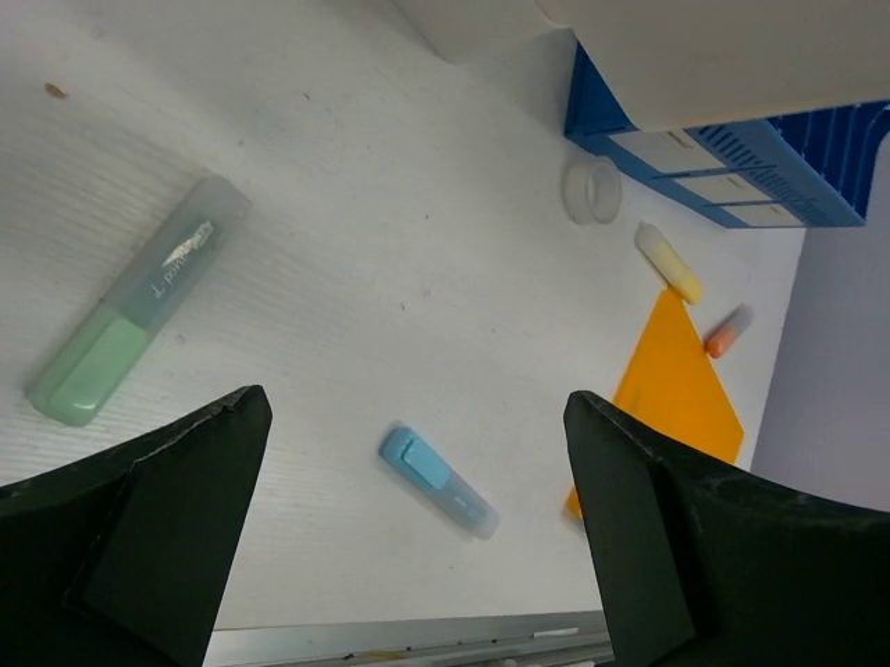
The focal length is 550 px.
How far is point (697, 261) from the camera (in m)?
0.567
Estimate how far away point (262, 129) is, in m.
0.255
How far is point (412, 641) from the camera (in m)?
0.376
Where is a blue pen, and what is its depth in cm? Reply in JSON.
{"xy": [406, 450], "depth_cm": 31.8}
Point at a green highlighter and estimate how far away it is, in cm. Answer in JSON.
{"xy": [88, 368], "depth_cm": 20.9}
